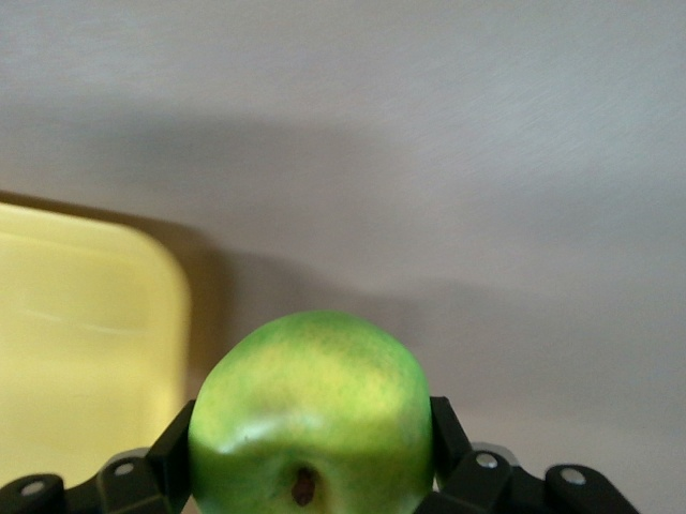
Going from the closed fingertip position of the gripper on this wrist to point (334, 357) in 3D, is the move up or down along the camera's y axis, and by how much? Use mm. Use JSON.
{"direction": "up", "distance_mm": 32}

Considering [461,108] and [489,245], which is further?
[489,245]

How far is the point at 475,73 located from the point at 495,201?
6.4 centimetres

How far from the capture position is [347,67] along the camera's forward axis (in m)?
0.20

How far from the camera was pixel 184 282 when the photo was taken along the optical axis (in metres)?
0.23

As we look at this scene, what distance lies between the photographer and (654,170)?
20.8 centimetres

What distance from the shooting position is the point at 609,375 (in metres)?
0.24

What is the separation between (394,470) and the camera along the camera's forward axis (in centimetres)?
10.9

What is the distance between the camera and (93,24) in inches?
7.69

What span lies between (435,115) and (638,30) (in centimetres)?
9.8

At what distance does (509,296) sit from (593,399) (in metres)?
0.09

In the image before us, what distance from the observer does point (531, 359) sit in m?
0.24

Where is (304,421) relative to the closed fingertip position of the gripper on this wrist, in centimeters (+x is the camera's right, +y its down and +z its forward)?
(0.0, -1.8, -5.7)

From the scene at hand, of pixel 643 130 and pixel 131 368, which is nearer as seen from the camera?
pixel 643 130

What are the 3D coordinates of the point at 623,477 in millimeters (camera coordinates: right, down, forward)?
(180, 141, 266)

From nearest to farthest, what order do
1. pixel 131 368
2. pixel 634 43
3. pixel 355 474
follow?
1. pixel 355 474
2. pixel 634 43
3. pixel 131 368

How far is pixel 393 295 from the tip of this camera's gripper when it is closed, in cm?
8.8

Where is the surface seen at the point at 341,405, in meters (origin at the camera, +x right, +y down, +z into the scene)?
(-0.001, 0.038, 0.109)

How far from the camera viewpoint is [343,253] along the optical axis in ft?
0.74

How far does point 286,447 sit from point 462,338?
0.16 m

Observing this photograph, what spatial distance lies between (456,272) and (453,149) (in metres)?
0.07

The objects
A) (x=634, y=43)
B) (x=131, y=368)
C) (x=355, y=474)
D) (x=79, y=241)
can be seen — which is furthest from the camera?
(x=131, y=368)

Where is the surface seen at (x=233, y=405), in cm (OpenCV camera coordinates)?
(-3.0, 4.0, 11.2)

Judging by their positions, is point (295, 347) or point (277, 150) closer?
point (295, 347)

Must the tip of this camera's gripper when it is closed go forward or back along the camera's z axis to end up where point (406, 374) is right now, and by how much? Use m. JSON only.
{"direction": "back", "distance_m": 0.040}

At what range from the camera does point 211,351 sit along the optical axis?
9.63 inches

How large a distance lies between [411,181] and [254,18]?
107 mm
